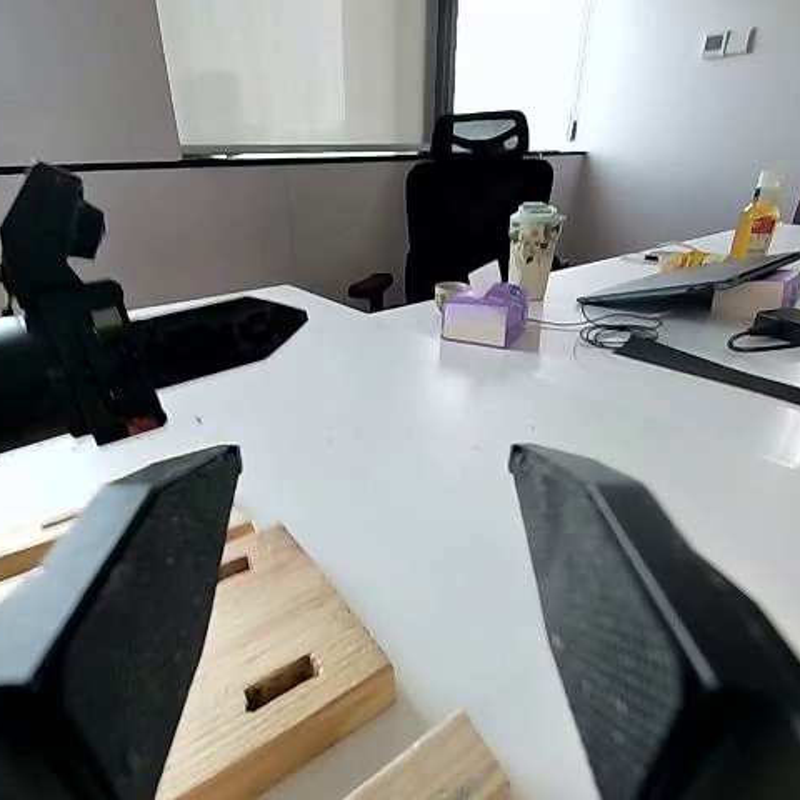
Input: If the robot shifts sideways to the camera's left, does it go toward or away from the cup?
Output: away from
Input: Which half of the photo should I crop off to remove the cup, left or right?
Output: right
